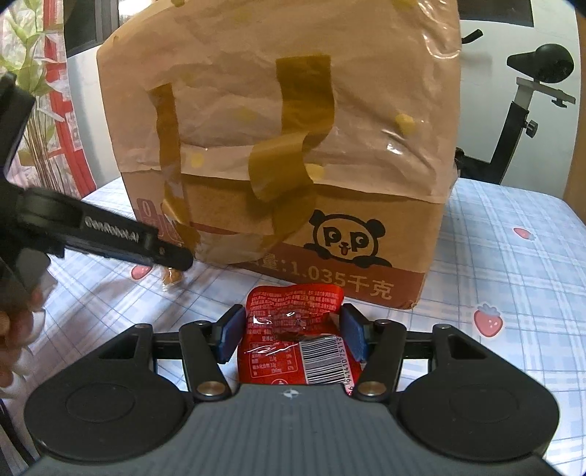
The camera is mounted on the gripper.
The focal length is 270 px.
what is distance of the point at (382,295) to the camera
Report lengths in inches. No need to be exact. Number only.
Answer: 7
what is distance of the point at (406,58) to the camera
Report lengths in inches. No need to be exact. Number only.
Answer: 3
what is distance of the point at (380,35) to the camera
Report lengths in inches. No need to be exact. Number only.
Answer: 3
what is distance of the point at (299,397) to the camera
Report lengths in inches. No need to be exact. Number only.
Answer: 2
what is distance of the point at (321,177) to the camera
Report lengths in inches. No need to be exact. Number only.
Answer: 6
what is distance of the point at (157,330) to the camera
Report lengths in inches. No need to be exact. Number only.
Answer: 7
